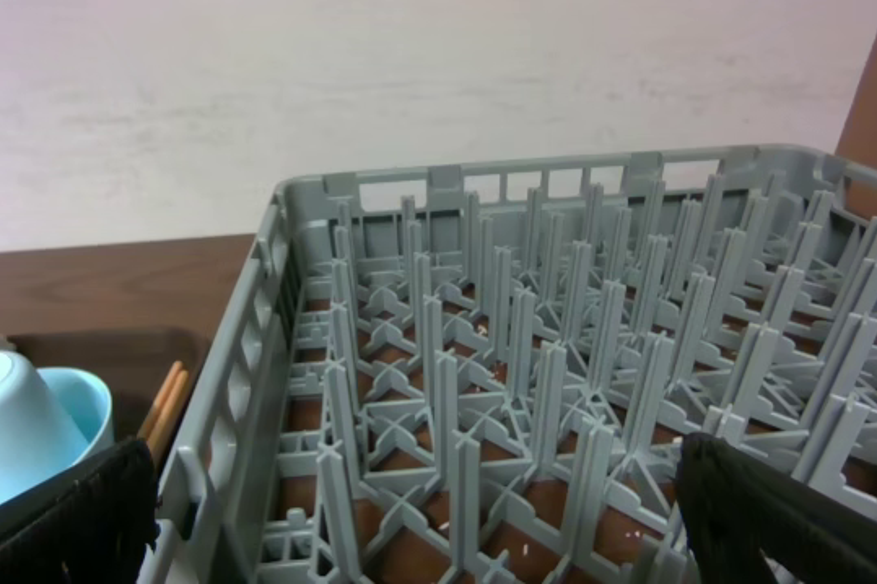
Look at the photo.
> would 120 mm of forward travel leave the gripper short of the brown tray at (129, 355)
Yes.
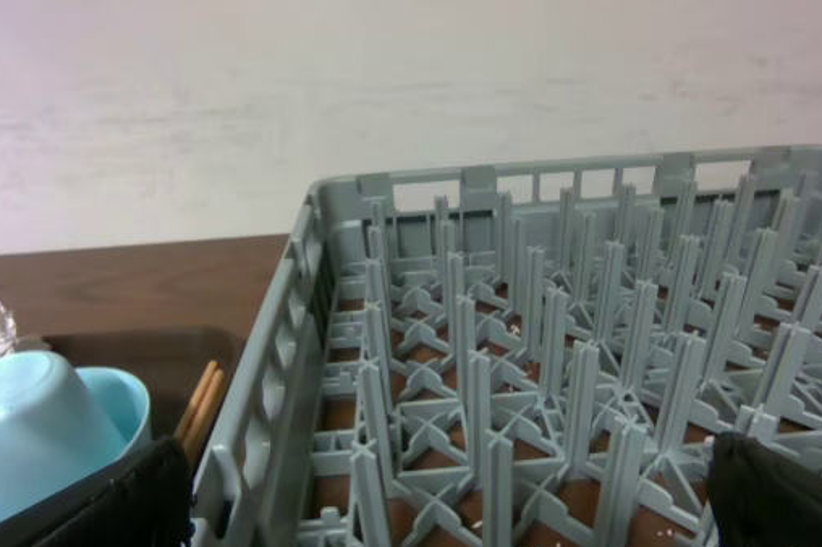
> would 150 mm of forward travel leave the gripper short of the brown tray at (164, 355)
Yes.
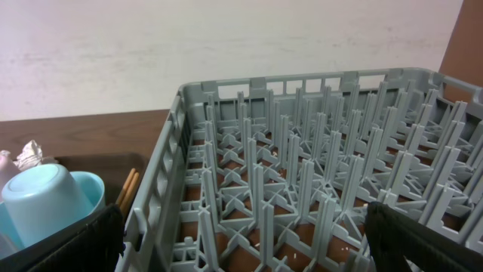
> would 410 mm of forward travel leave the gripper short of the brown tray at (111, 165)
No.
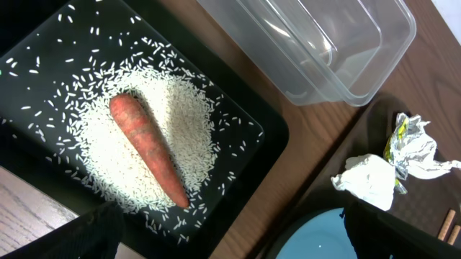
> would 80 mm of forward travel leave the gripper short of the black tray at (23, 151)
Yes.
